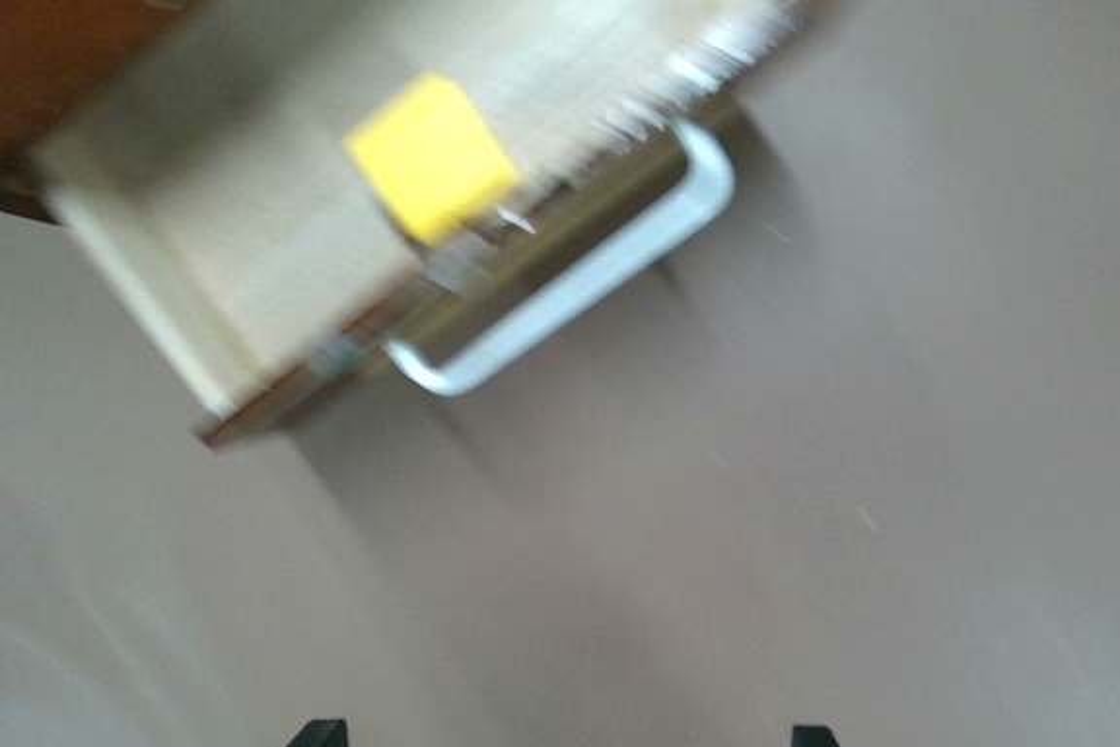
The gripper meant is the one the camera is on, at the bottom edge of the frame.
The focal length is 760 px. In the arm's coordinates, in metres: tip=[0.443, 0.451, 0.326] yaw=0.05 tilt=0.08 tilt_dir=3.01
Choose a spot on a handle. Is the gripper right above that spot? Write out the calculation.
Handle: pixel (586, 273)
Going straight down, the gripper lands at: (644, 509)
Gap right in the image ≈ -0.020 m
Gap up in the image ≈ 0.130 m
Image right, in the arm's axes = (cos(yaw), sin(yaw)) = (cos(0.05), sin(0.05)) = (0.999, 0.050)
Image up, in the arm's axes = (-sin(yaw), cos(yaw)) = (-0.050, 0.999)
Move = gap right * image right + gap up * image up = -0.020 * (0.999, 0.050) + 0.130 * (-0.050, 0.999) = (-0.026, 0.129) m
New position = tip + move = (0.443, 0.451) + (-0.026, 0.129) = (0.417, 0.580) m
Distance to move = sqrt((-0.026)^2 + 0.129^2) = 0.132 m
Lined up (within 0.02 m)? 0.132 >= 0.02, so no
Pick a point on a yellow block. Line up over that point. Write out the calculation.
Yellow block: pixel (430, 154)
Going straight down, the gripper lands at: (644, 509)
Gap right in the image ≈ -0.081 m
Gap up in the image ≈ 0.177 m
Image right, in the arm's axes = (cos(yaw), sin(yaw)) = (cos(0.05), sin(0.05)) = (0.999, 0.050)
Image up, in the arm's axes = (-sin(yaw), cos(yaw)) = (-0.050, 0.999)
Move = gap right * image right + gap up * image up = -0.081 * (0.999, 0.050) + 0.177 * (-0.050, 0.999) = (-0.090, 0.173) m
New position = tip + move = (0.443, 0.451) + (-0.090, 0.173) = (0.353, 0.624) m
Distance to move = sqrt((-0.090)^2 + 0.173^2) = 0.195 m
Lined up before the move (within 0.02 m)? 0.195 >= 0.02, so no
